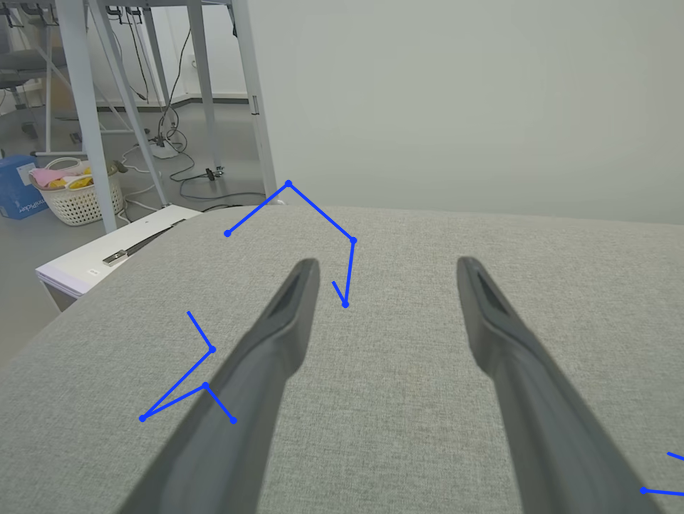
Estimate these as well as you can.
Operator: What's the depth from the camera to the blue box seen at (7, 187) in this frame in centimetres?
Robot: ~133.2cm
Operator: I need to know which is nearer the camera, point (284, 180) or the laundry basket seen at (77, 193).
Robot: point (284, 180)
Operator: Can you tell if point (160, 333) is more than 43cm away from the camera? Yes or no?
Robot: no
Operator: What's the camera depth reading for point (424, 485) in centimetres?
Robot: ~18.3cm
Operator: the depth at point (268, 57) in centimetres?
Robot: ~61.4cm
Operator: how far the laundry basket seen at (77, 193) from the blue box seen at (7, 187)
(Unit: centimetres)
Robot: ~35.2cm
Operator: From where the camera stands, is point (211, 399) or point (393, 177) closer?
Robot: point (211, 399)
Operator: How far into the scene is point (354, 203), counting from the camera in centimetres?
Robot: ~73.5cm
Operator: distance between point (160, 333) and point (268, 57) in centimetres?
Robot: ~52.4cm
